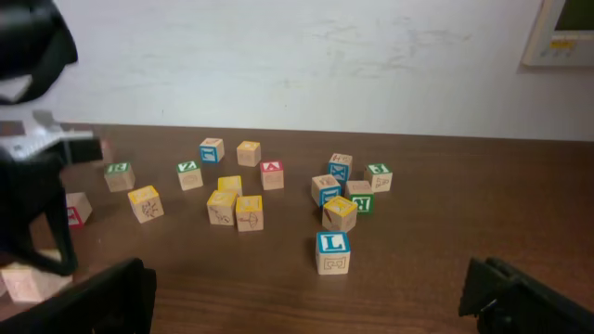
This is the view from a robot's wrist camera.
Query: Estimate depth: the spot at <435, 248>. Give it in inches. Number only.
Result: 13.3
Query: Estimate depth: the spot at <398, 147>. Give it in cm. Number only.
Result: 56.0
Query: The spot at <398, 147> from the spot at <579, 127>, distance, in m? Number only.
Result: 0.352
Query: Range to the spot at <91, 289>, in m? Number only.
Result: 0.066
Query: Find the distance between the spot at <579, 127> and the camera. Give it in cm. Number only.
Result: 56.9
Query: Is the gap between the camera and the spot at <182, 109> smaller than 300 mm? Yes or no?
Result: No.
